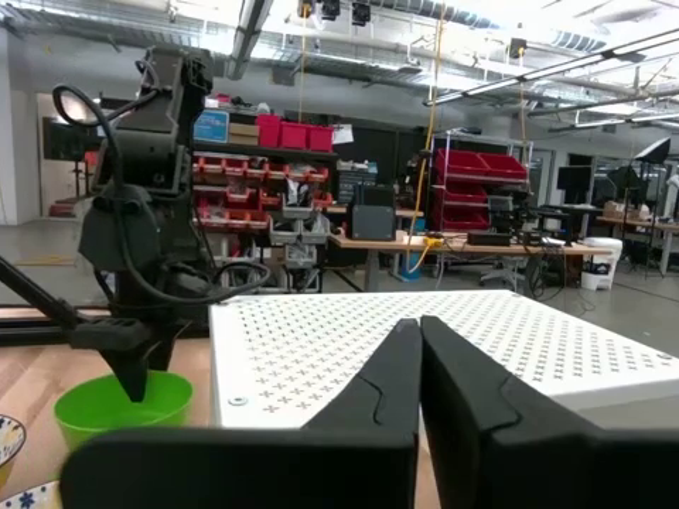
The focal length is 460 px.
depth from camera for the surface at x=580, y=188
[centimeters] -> Approx. 482 cm.
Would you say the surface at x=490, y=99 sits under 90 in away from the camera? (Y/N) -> N.
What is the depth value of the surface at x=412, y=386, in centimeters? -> Approx. 7 cm.
